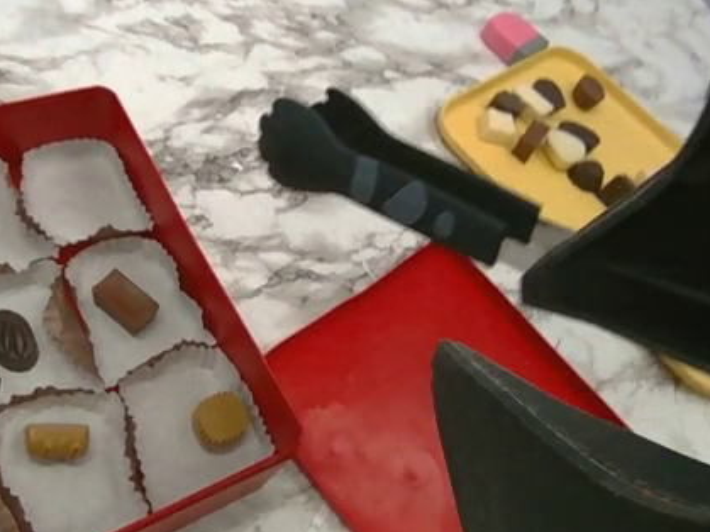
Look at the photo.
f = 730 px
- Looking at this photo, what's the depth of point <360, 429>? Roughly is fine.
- 44 centimeters
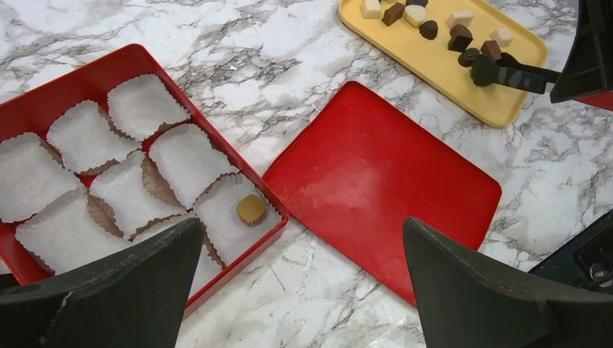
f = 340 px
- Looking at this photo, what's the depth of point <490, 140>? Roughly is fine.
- 46 centimeters
